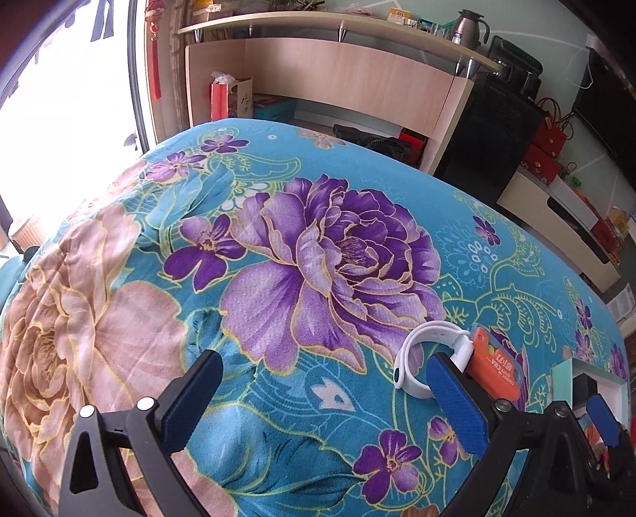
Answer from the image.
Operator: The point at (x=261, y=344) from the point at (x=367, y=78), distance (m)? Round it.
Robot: approximately 1.35 m
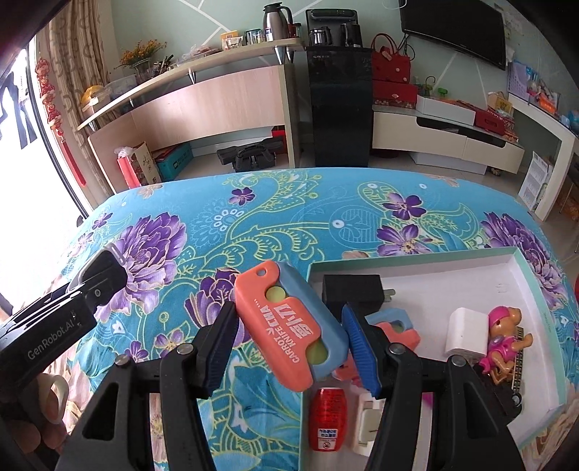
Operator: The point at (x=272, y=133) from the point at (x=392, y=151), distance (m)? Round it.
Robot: approximately 0.79 m
